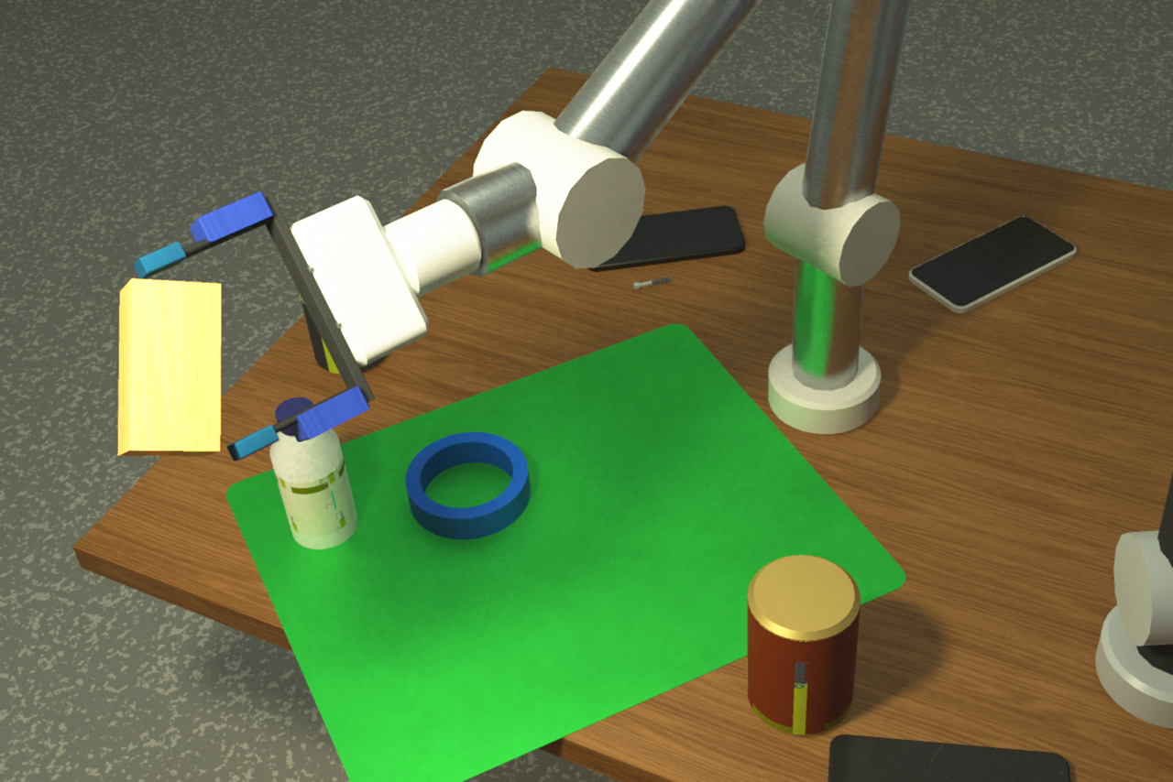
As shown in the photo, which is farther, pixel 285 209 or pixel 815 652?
pixel 285 209

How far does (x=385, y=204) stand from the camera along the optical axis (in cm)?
266.8

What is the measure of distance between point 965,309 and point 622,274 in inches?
12.64

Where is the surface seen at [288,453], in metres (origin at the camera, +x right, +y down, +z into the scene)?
(-0.226, 0.048, 1.152)

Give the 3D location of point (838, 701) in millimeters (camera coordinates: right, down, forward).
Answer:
(171, 211, 1031)

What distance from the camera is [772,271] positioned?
56.84 inches

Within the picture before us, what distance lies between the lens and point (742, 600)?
1.142 metres

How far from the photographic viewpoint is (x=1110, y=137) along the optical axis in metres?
2.672

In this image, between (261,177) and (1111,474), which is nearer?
(1111,474)

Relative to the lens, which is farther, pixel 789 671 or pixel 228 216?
pixel 789 671

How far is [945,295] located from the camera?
4.548 feet

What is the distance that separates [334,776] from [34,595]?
1.756 feet

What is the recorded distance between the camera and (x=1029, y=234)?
4.744 feet

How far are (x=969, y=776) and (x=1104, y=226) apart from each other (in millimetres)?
662

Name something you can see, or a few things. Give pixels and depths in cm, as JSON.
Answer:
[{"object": "phone", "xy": [679, 238], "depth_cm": 148.0}]

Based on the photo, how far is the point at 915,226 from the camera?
4.862 ft

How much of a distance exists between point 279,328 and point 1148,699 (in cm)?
168.0

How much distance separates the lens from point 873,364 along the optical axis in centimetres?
128.0
